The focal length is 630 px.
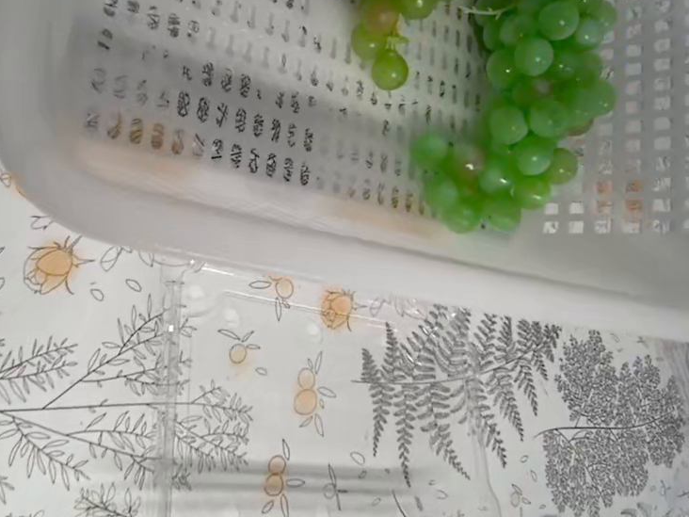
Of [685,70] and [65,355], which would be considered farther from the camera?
[685,70]

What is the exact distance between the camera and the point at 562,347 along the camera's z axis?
0.43 meters

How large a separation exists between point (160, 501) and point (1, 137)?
6.94 inches

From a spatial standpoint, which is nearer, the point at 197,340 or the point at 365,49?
the point at 197,340

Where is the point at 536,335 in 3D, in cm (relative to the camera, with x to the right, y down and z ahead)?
(11.2, 4.1, 41.5)

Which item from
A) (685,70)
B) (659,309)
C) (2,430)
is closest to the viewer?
(2,430)

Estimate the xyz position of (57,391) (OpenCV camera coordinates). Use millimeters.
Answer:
(-112, 48, 239)

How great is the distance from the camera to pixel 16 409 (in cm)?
23.0

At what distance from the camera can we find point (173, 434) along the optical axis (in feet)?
0.88

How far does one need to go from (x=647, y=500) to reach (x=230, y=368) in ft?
1.08

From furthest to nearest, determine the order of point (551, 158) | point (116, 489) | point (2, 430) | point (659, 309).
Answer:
point (551, 158) > point (659, 309) > point (116, 489) > point (2, 430)

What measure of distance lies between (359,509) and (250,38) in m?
0.22

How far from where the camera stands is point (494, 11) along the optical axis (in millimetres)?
343

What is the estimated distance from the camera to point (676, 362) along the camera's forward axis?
507 mm

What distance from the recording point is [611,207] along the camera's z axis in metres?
0.38

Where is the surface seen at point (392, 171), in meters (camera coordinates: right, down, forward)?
(0.023, -0.044, 0.342)

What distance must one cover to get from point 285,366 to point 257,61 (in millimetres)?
135

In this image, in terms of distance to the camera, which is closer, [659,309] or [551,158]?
[659,309]

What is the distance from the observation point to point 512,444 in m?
0.40

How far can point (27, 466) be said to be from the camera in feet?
0.76

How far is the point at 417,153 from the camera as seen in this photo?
1.119 ft

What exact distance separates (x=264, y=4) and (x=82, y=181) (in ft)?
0.58

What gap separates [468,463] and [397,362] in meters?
0.07
